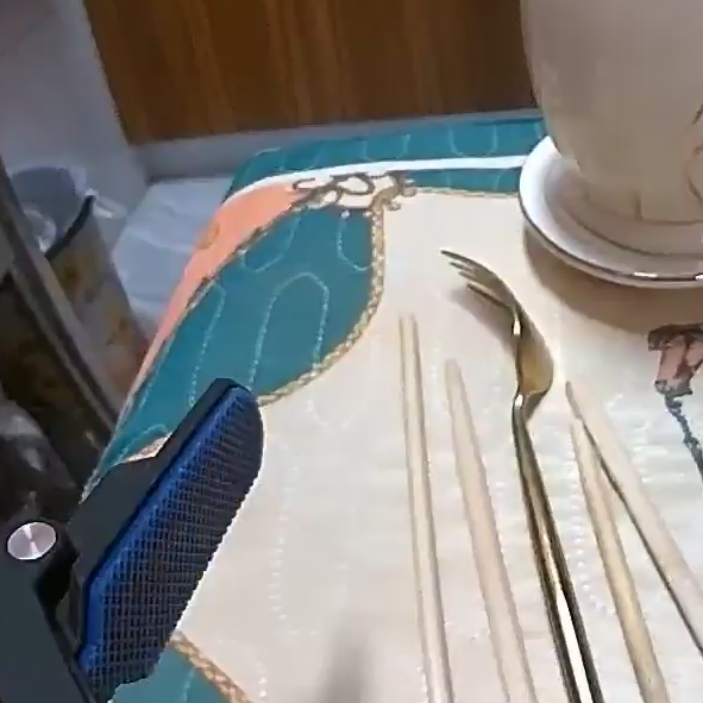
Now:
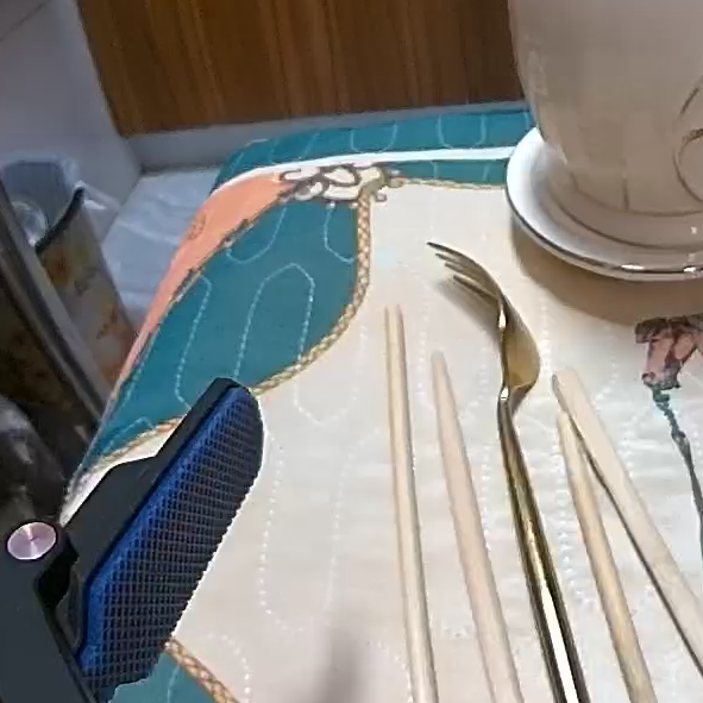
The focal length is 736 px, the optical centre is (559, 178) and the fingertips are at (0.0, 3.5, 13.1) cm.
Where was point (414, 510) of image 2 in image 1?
[428, 516]
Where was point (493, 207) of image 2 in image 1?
[506, 216]
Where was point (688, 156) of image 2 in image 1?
[699, 165]
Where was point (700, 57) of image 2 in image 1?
out of view
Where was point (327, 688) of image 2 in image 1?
[338, 691]
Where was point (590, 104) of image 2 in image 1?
[602, 114]
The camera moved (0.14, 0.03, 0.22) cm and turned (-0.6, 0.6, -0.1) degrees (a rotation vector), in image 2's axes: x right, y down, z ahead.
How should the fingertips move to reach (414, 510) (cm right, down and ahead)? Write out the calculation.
Match in image 1: (428, 516)
Lens distortion: too large to triangulate
Depth ≈ 17.0 cm
Right of the camera ≈ -3.7 cm
Down from the camera ≈ 8.4 cm
Offset = (right, down, depth) - fingertips = (-3.7, 8.4, 17.0) - (0.0, 3.5, 13.1) = (-3.7, 4.9, 3.9) cm
Between the fingers? no
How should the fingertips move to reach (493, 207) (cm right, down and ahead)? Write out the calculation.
Match in image 1: (506, 216)
Lens distortion: small
Corrected for the turn = (506, 216) rotated by (0.6, -0.6, 0.1) degrees = (498, 208)
Shift in x = 498 - 493 = 5 px, too small to triangulate
Depth ≈ 27.1 cm
Right of the camera = (x - centre x) · depth / focal length = (493 - 559) · 27.1 / 736 = -2.4 cm
Down from the camera = (y - centre y) · depth / focal length = (207 - 178) · 27.1 / 736 = 1.1 cm
Offset = (right, down, depth) - fingertips = (-2.4, 1.1, 27.1) - (0.0, 3.5, 13.1) = (-2.4, -2.4, 14.0) cm
Between the fingers? no
